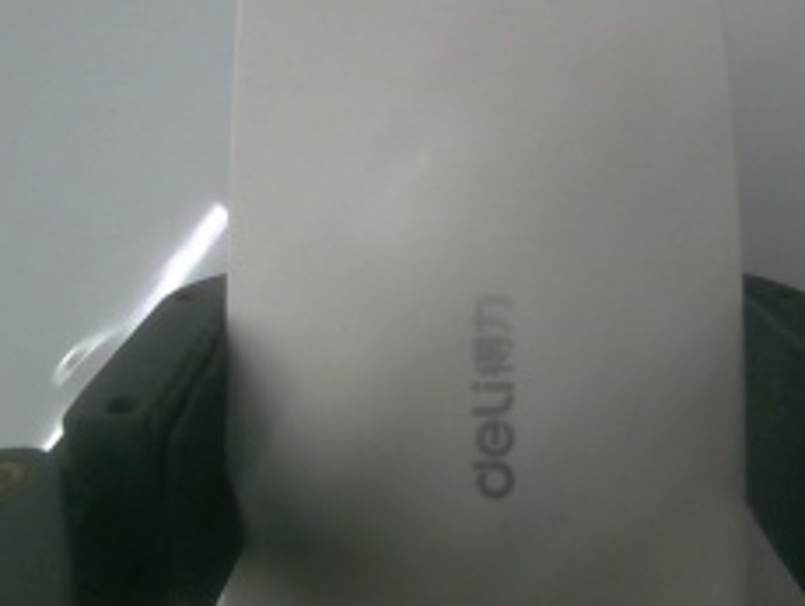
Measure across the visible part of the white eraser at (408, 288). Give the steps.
True size ≈ 6.1 cm
Opposite edges: (229, 288), (740, 288)
Size in pixels = 740 - 229 = 511 px
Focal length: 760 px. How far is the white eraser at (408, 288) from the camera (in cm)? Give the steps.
Depth = focal length * true size / size in pixels = 760 * 6.1 / 511 = 9.1 cm
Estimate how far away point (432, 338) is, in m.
0.087
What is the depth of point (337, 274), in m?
0.088
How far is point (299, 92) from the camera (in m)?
0.092
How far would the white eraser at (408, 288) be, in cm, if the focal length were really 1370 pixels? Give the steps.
Depth = focal length * true size / size in pixels = 1370 * 6.1 / 511 = 16.4 cm
